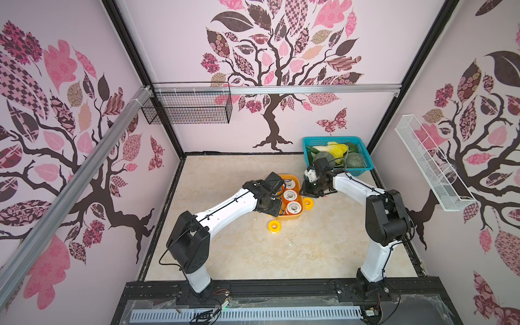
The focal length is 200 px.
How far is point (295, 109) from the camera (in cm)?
106.9
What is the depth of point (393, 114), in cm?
103.2
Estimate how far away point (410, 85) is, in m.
0.913
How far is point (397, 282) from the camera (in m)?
0.786
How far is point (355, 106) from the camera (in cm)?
105.5
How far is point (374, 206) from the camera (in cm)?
51.1
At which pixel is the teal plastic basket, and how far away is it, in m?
(313, 142), 1.193 m
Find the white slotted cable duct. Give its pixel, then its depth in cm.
(306, 312), 71.8 cm
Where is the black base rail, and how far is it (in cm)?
(383, 300), 73.1 cm
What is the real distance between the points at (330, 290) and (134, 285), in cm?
77.2
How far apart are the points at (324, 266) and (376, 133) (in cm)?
80.1
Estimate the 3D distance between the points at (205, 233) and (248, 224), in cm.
51.2
